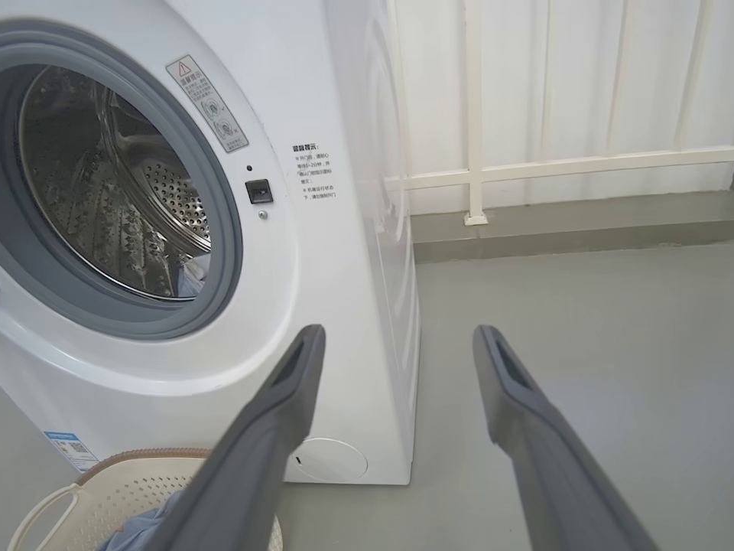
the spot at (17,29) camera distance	12.1in
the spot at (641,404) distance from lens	23.3in
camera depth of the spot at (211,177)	13.9in
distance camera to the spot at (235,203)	14.5in
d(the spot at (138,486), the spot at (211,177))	18.5in
